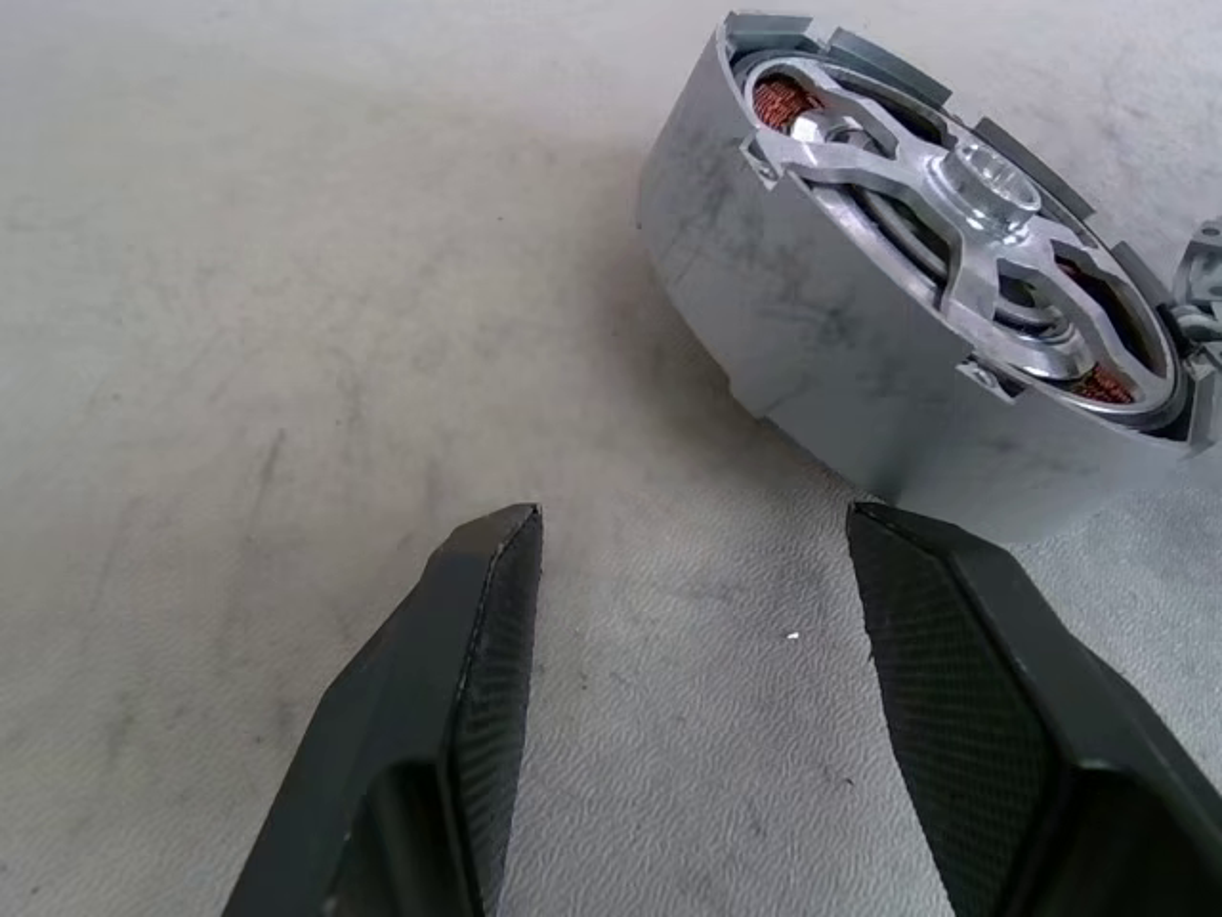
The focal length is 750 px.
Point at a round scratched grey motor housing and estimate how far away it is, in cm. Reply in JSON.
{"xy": [902, 291], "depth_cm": 8.8}
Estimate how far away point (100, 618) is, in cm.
8.9
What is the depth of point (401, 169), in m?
0.149
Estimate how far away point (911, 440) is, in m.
0.096
